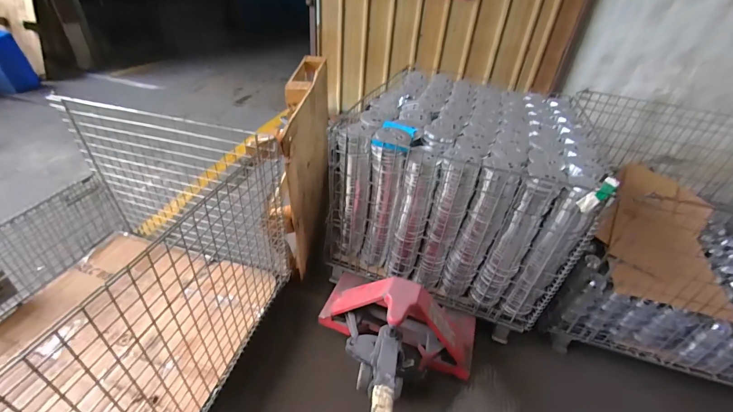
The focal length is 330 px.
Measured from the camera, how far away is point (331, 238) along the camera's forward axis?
1.692 meters

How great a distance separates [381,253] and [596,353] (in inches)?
43.46

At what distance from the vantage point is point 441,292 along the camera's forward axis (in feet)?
5.245

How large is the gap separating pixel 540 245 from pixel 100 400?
55.25 inches

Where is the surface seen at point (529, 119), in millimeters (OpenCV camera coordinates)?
(777, -411, 1576)

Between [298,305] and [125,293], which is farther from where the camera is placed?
[298,305]

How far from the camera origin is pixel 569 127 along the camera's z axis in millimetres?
1535

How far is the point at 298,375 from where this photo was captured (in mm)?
1350

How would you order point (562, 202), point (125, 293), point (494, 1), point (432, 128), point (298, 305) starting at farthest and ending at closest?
point (494, 1)
point (298, 305)
point (432, 128)
point (562, 202)
point (125, 293)

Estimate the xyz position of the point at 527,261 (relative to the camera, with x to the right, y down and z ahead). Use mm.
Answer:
(660, 229, 1353)

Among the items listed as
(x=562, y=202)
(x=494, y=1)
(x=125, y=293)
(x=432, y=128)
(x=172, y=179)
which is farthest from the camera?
(x=494, y=1)

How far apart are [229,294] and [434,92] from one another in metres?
1.364

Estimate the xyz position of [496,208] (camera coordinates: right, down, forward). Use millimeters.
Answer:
(479, 9, 1219)

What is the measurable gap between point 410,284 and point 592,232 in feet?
2.166

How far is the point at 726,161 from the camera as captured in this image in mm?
1872

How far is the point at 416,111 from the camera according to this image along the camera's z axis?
4.986ft

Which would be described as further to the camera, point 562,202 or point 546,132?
point 546,132

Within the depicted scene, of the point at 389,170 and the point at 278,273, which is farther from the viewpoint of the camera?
the point at 278,273

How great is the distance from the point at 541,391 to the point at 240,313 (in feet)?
4.577

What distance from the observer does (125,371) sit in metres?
0.752

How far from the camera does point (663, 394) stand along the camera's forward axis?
4.728ft

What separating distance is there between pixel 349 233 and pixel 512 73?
76.24 inches

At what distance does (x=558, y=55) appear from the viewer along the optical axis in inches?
94.88
